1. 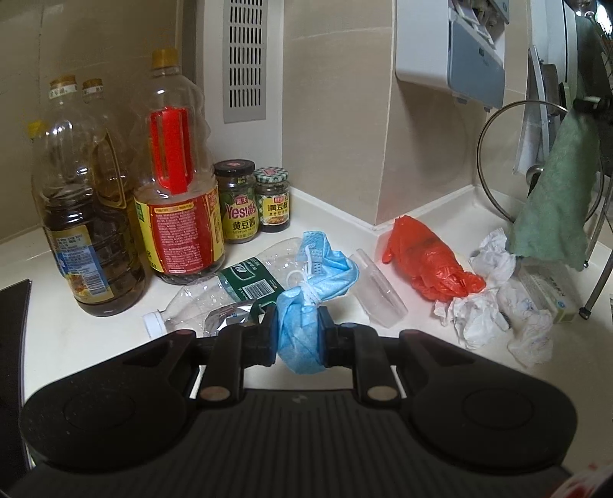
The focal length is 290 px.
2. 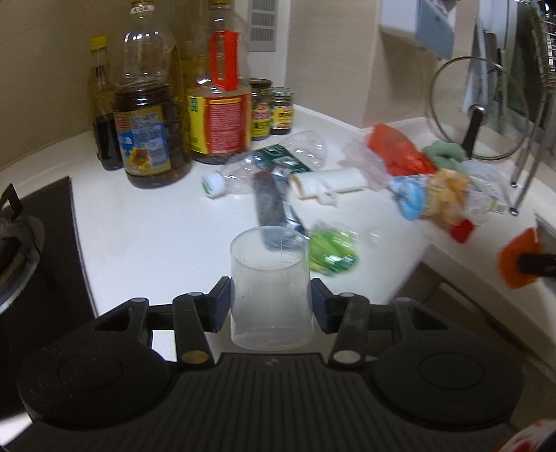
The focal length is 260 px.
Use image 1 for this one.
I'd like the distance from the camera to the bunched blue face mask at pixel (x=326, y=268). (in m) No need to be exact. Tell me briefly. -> 0.17 m from the camera.
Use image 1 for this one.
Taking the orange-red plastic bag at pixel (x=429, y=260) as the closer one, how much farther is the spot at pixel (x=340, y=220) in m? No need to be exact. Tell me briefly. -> It's 0.12 m farther away.
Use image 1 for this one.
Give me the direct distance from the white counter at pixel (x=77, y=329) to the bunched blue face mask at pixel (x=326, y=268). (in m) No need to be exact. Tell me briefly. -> 0.33 m
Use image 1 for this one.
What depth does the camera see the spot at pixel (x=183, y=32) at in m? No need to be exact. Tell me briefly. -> 0.38 m or so.
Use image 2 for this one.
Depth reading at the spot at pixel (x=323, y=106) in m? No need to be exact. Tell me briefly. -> Estimated at 0.51 m.
